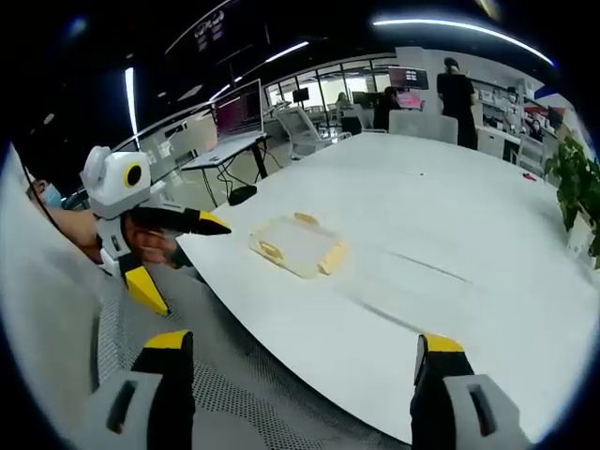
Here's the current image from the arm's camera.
how far between pixel x=449, y=143 and pixel x=328, y=74
Give it in cm. Just the number.
475.3
Is pixel x=170, y=344 nearer than 4.6 cm to the camera or not?
No
Pixel x=328, y=74 vs pixel x=388, y=173: how much deeper into the scene is the first? Give it in cm. Just the number.
319.5
